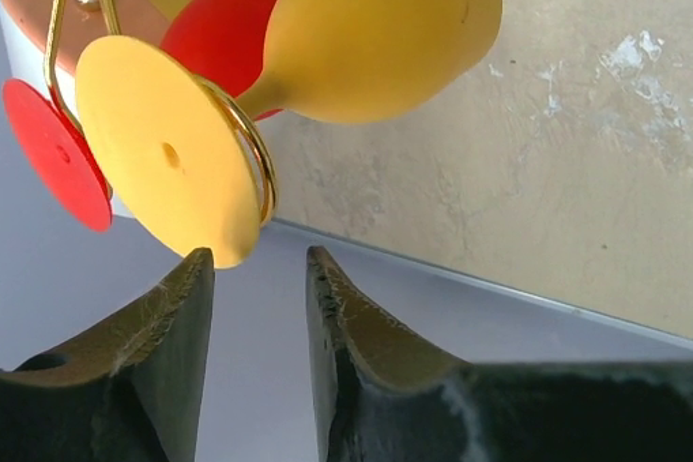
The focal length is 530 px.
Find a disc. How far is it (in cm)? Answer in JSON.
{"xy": [168, 151], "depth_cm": 15.7}
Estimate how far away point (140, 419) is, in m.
0.082
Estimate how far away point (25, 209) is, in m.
0.647
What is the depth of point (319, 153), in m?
0.598
